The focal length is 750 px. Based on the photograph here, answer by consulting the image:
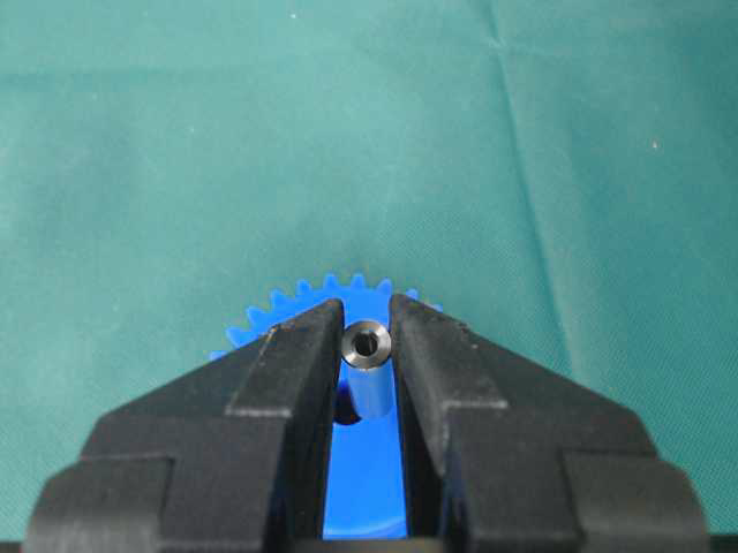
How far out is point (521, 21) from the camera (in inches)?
10.50

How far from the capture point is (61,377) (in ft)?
0.727

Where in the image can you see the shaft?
(369, 342)

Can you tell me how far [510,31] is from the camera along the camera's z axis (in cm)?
26.7

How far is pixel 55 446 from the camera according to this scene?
0.714ft

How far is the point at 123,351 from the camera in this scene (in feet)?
0.731

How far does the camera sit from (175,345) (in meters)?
0.223

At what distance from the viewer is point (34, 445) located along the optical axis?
0.217m

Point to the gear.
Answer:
(366, 491)
